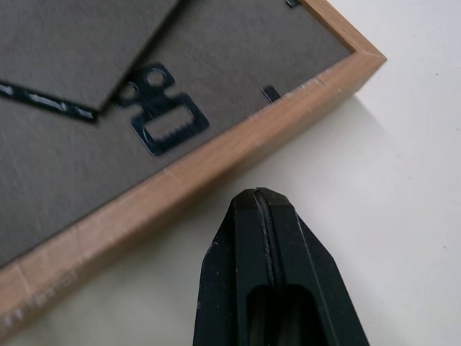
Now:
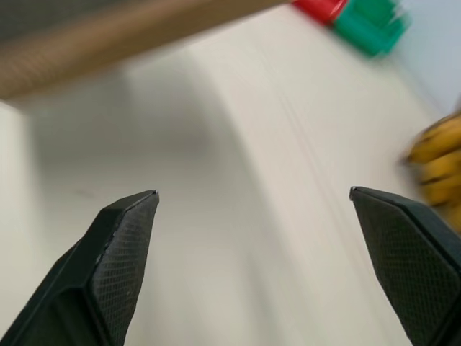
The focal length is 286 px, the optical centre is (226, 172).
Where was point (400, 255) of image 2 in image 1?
on the gripper
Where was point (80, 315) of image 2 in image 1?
on the gripper
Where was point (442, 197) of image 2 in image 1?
out of view
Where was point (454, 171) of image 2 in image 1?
out of view
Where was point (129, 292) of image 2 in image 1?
on the gripper
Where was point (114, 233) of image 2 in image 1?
on the gripper
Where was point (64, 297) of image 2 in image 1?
on the gripper
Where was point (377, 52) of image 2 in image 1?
out of view
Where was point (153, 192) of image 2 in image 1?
on the gripper
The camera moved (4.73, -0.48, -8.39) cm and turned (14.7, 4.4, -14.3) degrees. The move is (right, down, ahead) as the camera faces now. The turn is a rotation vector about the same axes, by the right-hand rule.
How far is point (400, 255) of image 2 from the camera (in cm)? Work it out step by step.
Match in image 1: it moves with the camera, so can't triangulate
Estimated depth ≈ 7.3 cm
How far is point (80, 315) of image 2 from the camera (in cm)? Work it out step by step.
Match in image 1: it moves with the camera, so can't triangulate
Estimated depth ≈ 5.8 cm
